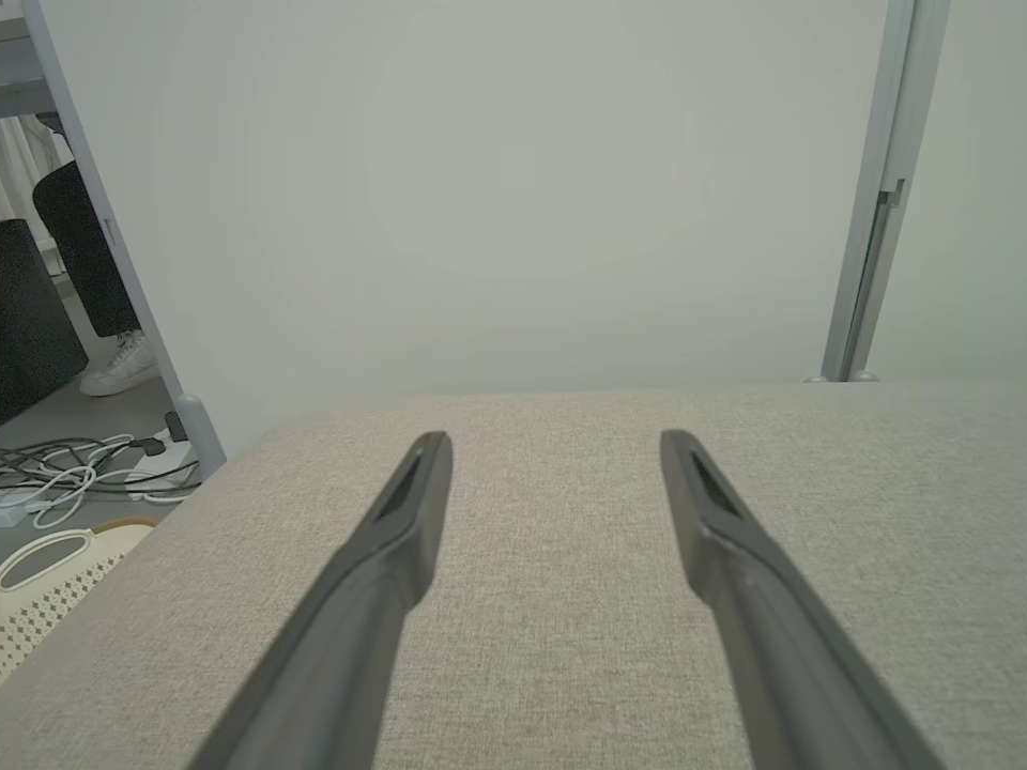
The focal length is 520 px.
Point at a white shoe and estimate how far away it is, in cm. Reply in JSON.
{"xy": [134, 367], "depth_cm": 135.1}
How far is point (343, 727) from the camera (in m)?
0.059
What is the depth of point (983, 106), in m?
0.603
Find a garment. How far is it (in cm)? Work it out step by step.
Pixel: (62, 204)
Opposite edges: (50, 173), (116, 334)
Apparent span = sqrt((116 - 50)**2 + (334 - 173)**2) = 174 px
Actual span ~ 39.0 cm
Distance from the camera = focal length * actual span / apparent span = 520 * 39.0 / 174 = 116.6 cm
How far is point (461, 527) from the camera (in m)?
0.302
